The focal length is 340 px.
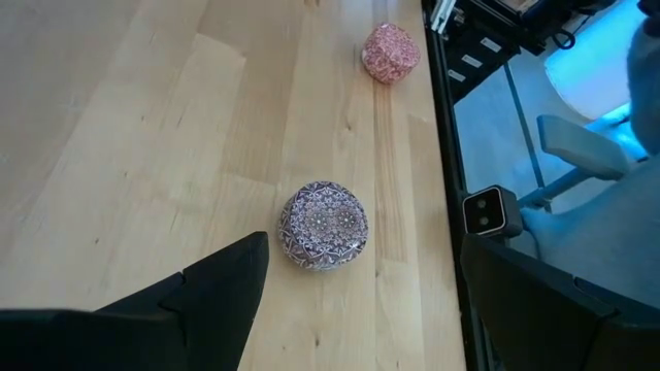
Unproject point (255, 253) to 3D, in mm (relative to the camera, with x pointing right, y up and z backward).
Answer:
(-21, -18, -91)

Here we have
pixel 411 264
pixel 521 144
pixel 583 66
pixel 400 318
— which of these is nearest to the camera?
pixel 400 318

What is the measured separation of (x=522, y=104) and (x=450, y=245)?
2.513 m

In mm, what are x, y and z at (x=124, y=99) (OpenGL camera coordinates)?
(-155, 66, -246)

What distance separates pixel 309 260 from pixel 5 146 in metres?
0.199

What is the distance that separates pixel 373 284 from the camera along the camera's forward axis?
0.921 ft

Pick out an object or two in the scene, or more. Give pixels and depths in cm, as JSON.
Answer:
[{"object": "pink puck", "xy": [391, 54], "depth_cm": 36.4}]

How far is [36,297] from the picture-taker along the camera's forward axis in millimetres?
179

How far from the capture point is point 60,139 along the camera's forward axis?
0.215 metres

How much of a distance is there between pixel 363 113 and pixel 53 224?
0.915 feet

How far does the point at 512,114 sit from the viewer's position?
2274 millimetres

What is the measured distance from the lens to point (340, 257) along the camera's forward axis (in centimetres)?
23.1

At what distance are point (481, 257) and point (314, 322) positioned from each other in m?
0.178

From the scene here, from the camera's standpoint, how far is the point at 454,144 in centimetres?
41.4

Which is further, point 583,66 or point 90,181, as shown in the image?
point 583,66

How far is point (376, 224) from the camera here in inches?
12.15

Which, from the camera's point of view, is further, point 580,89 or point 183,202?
point 580,89

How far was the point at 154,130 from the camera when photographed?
24.7 centimetres
